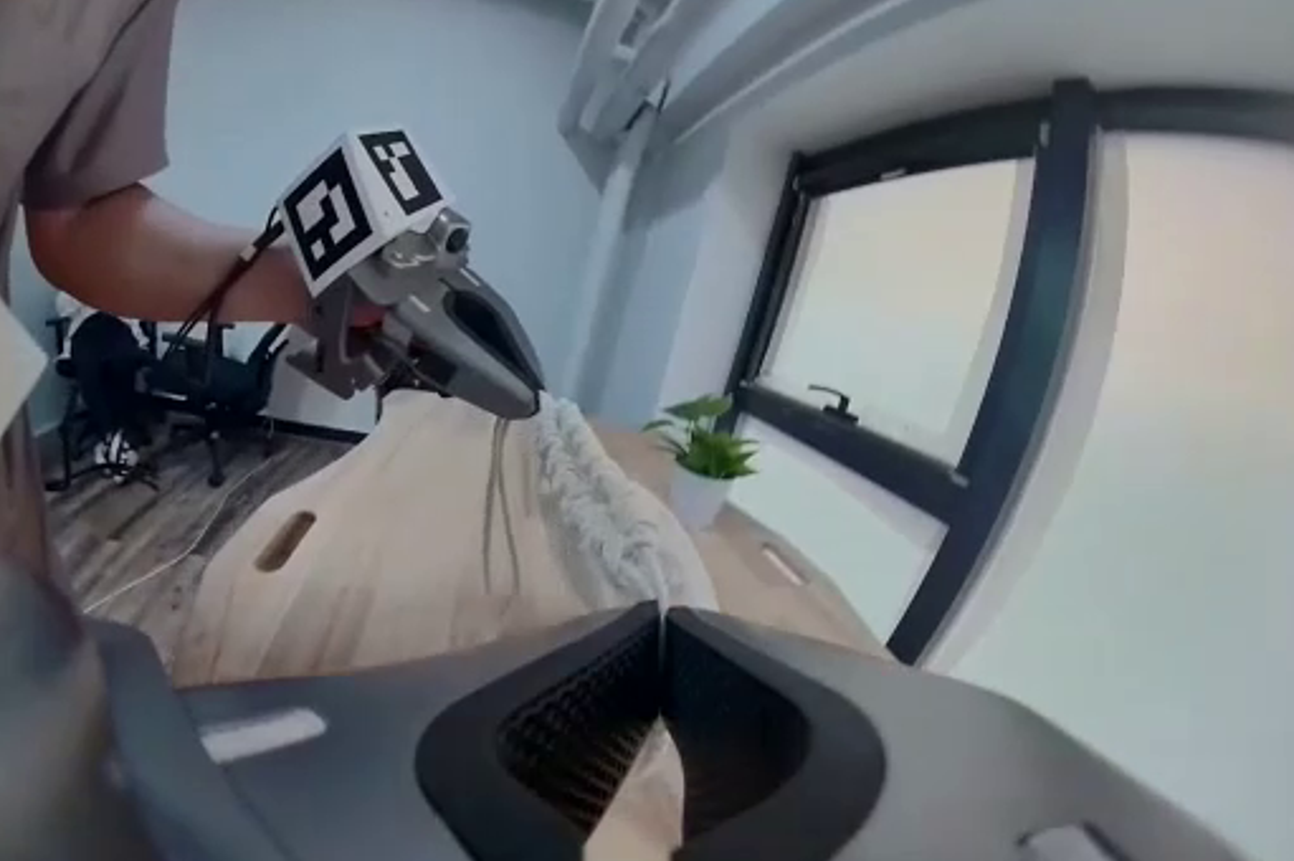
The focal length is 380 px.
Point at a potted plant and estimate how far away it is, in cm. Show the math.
Location: (710, 457)
Endpoints: (690, 402), (721, 501)
Size in pixels = √((721 - 690)² + (501 - 402)²) = 104 px
True size ≈ 16.4 cm
Distance from the camera = focal length · true size / size in pixels = 380 · 16.4 / 104 = 59.9 cm
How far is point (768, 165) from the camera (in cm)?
107.2
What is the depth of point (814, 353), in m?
1.072
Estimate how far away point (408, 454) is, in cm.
57.9
